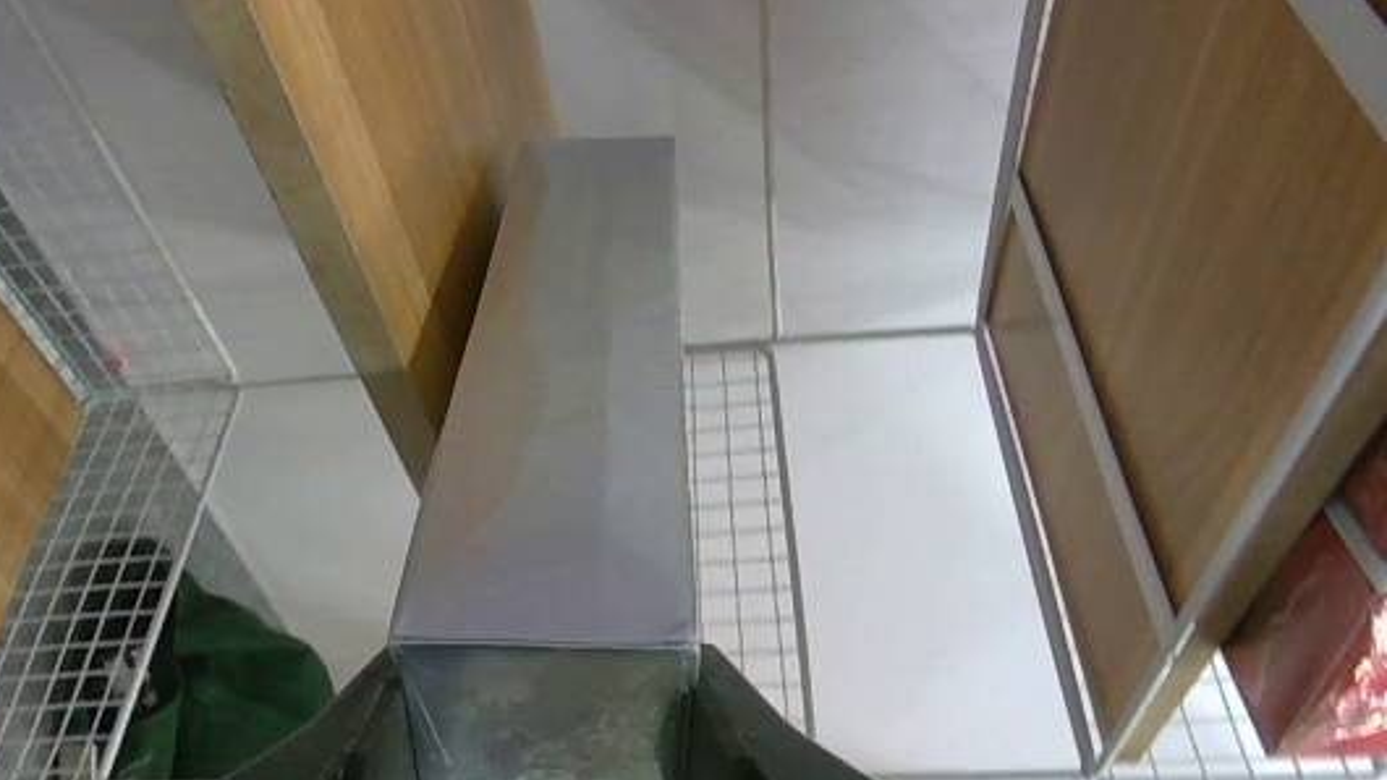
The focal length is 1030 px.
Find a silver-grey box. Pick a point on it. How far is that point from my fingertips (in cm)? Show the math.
Where the fingertips would meet: pixel (553, 671), depth ≈ 14.9 cm
Silver-grey box: pixel (545, 642), depth ≈ 12.0 cm
Ahead = object depth − fingertip depth = 12.0 − 14.9 = -2.9 cm
Right of the fingertips ≈ -0.1 cm
Down from the fingertips ≈ -0.7 cm
Straight-line distance = √(ahead² + right² + down²) = √((-2.9)² + (-0.1)² + (-0.7)²) = 3.0 cm
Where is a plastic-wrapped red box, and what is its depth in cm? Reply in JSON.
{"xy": [1309, 650], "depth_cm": 20.8}
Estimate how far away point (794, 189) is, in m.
0.416
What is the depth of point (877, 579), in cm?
62.0
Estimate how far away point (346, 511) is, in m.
0.597
